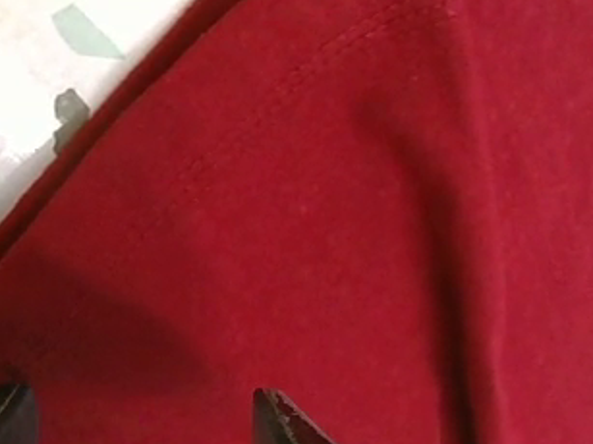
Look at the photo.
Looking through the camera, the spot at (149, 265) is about 0.15m away.
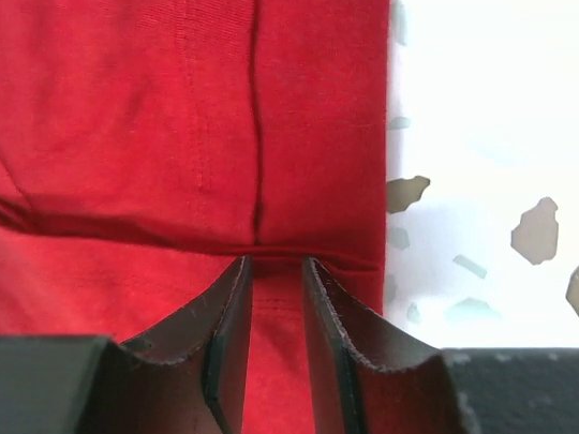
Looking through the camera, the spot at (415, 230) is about 0.13m away.
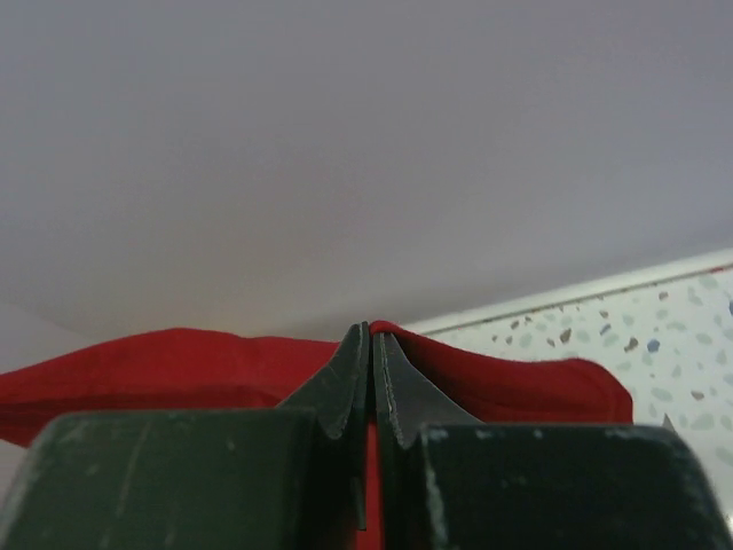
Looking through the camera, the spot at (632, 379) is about 0.50m away.
